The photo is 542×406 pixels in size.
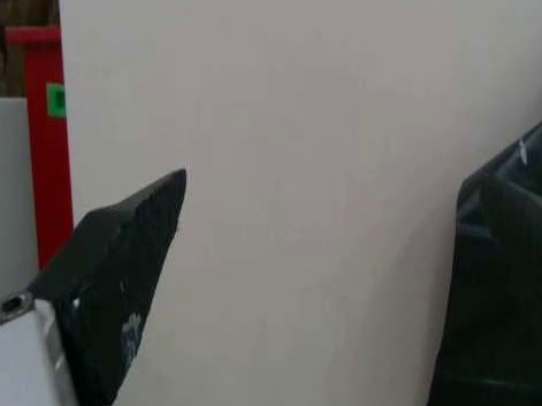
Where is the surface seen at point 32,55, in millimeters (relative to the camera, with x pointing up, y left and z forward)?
(171, 366, 598)

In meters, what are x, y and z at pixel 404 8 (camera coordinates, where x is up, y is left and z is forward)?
(0.152, -0.139, 0.374)

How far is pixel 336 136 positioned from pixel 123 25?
253 millimetres

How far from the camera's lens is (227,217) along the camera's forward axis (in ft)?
1.48

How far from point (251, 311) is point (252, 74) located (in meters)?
0.21

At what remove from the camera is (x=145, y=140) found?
0.45 metres

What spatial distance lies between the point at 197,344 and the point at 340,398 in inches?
7.45

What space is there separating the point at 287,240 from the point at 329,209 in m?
0.06

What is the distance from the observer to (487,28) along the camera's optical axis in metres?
0.36

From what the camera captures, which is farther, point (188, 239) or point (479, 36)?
point (188, 239)

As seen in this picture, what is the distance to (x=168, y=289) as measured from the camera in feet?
1.57

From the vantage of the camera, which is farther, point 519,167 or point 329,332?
point 329,332

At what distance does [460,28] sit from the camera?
369mm

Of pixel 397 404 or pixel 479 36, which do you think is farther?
pixel 397 404

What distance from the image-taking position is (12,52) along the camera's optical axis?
769 millimetres

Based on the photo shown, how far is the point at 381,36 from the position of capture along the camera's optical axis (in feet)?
1.25

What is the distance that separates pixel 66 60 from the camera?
43.7cm

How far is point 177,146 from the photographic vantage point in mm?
441

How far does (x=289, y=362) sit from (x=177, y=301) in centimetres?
15.2

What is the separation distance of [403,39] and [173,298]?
35.6cm

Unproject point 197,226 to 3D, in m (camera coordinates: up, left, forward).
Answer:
(-0.020, 0.087, 0.457)
